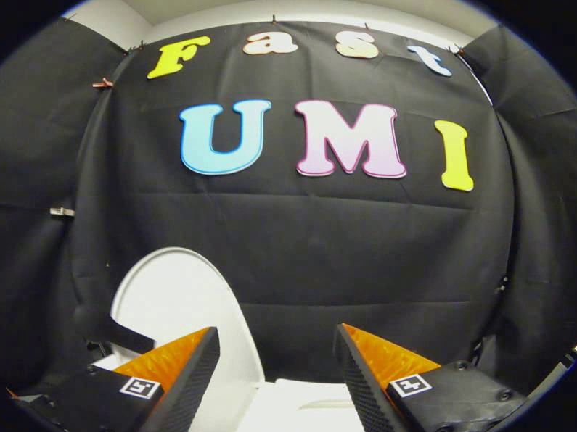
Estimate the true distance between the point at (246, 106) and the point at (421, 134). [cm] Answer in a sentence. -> The direct distance between the point at (246, 106) and the point at (421, 134) works out to 64.1 cm.
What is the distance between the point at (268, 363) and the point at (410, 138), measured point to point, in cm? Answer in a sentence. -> distance from the point at (268, 363) to the point at (410, 138) is roughly 104.7 cm
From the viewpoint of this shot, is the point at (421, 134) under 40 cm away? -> no
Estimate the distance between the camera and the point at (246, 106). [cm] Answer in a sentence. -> The point at (246, 106) lies at roughly 75.9 cm from the camera.
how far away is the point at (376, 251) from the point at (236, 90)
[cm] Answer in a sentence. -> The distance of the point at (236, 90) from the point at (376, 251) is about 82.2 cm.
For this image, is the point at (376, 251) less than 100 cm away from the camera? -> yes
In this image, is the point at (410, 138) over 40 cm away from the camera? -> yes
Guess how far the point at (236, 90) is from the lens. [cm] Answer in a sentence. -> The estimated depth of the point at (236, 90) from the camera is 76.6 cm.
